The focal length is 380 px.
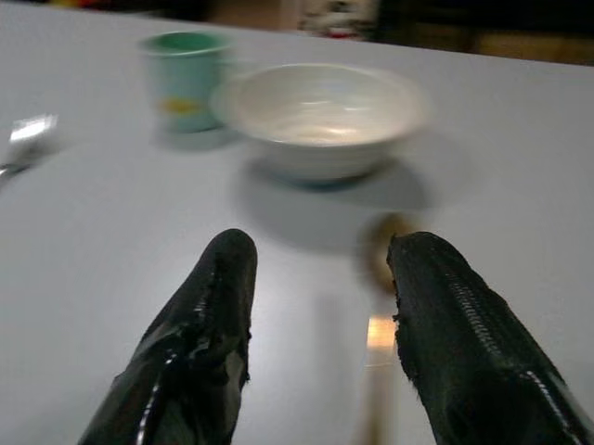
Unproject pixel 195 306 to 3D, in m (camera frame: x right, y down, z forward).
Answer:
(-0.018, 0.015, 0.066)

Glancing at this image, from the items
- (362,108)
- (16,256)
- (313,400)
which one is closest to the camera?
(313,400)

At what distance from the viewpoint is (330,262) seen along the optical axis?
0.245 metres

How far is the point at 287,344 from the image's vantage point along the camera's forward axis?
0.201 metres

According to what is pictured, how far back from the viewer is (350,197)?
0.297 metres

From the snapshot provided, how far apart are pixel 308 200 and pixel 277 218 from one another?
0.031m

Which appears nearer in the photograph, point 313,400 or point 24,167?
point 313,400

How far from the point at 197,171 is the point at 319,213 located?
0.117 m

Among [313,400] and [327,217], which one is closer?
[313,400]

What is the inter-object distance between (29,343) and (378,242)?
0.702 feet

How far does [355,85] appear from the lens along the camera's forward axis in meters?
0.334

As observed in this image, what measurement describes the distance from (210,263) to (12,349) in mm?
190

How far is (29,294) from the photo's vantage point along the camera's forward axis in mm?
225

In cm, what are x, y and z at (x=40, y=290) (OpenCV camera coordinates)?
(-15.8, 4.4, 22.7)

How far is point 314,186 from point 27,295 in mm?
208

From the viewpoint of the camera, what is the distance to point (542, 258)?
0.251 m

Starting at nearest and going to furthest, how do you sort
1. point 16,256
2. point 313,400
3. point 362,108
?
point 313,400 < point 16,256 < point 362,108

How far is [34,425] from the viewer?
169mm

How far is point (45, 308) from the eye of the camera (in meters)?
0.217

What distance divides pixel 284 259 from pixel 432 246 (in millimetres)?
168

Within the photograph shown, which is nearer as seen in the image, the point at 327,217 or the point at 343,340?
the point at 343,340

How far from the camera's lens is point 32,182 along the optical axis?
0.306 meters

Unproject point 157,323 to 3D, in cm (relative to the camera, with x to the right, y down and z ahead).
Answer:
(-2.5, 1.9, 6.6)
